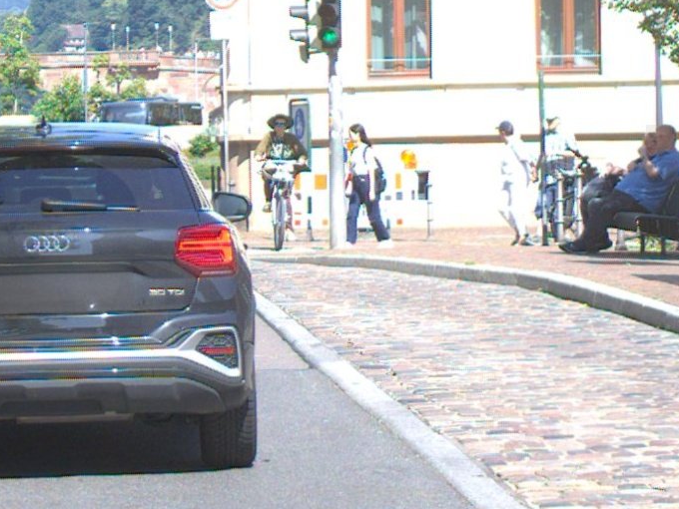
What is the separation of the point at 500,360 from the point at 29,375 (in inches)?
276

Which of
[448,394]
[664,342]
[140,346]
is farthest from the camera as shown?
[664,342]

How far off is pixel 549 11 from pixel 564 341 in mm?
33172

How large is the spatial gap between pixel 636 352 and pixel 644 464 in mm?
6506

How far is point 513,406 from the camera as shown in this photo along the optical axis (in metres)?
17.2

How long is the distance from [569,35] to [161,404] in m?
41.7

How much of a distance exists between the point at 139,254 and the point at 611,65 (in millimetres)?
41690

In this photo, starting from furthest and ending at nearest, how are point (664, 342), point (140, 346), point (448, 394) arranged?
point (664, 342), point (448, 394), point (140, 346)

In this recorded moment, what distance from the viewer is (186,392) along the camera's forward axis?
1371 centimetres

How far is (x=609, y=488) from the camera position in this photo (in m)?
13.5

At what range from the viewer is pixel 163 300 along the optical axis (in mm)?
13740

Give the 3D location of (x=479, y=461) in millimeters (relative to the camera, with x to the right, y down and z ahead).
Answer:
(584, 863, 14427)

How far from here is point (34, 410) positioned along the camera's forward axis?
13685 mm

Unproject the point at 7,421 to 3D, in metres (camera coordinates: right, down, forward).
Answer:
(-1.33, 0.67, 13.68)

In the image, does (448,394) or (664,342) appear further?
(664,342)

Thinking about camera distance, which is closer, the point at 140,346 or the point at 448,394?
the point at 140,346

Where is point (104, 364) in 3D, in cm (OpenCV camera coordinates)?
(-94, 44, 1370)

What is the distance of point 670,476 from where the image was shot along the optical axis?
45.9 ft

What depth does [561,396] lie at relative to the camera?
17.9 m

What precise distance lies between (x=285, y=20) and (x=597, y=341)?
3337 centimetres

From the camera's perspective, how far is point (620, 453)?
1483cm

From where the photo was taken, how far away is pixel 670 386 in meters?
18.3
